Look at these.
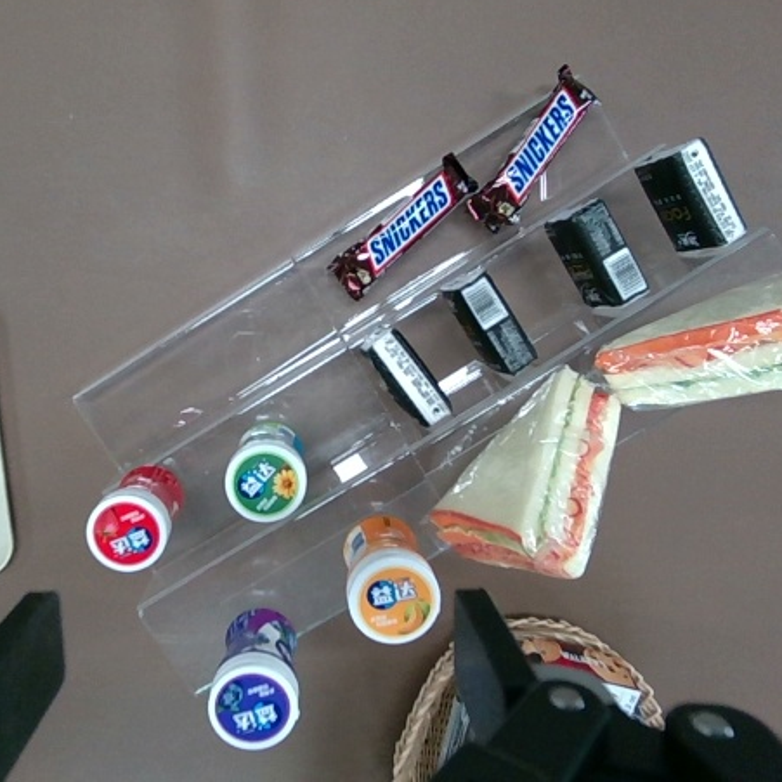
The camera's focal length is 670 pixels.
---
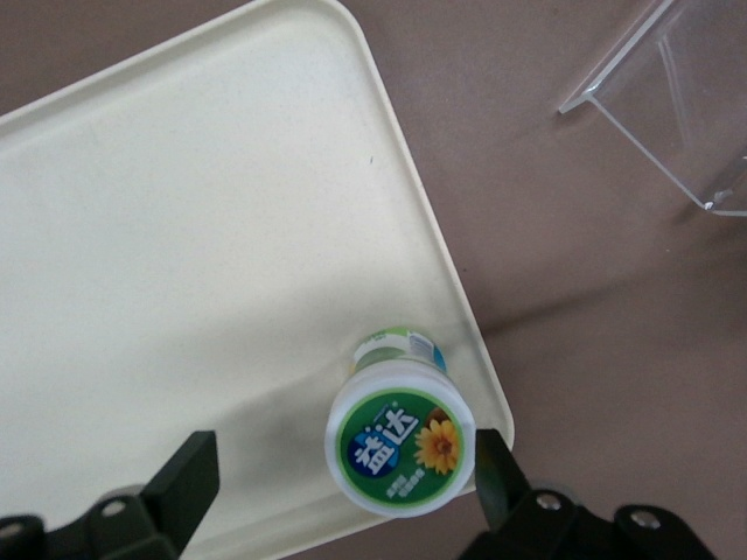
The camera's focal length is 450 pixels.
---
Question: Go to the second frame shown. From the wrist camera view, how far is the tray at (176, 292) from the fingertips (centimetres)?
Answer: The tray at (176, 292) is 13.7 cm away.

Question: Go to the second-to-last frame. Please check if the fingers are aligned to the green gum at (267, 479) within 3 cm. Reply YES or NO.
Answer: NO

